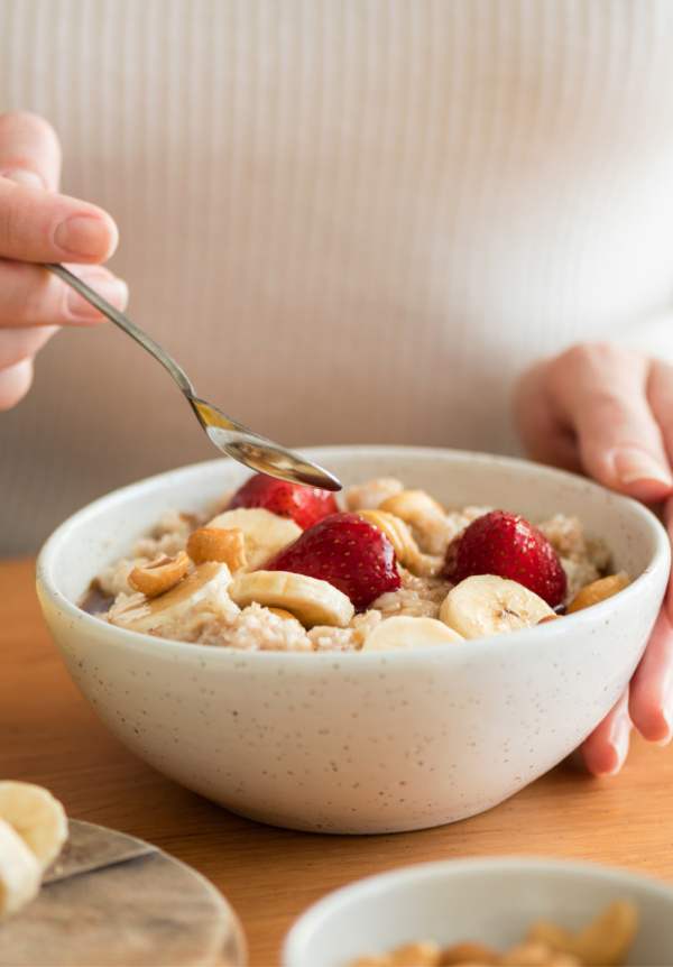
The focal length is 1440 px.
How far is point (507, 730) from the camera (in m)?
0.305
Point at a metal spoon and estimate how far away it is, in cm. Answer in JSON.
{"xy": [206, 413], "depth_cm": 39.0}
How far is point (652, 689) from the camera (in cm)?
34.2
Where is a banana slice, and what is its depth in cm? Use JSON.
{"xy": [175, 601], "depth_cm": 33.2}
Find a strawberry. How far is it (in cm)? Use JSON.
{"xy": [343, 558], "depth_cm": 34.5}
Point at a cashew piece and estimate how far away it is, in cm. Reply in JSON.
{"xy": [404, 543], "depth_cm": 37.1}
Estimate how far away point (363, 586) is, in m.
0.345
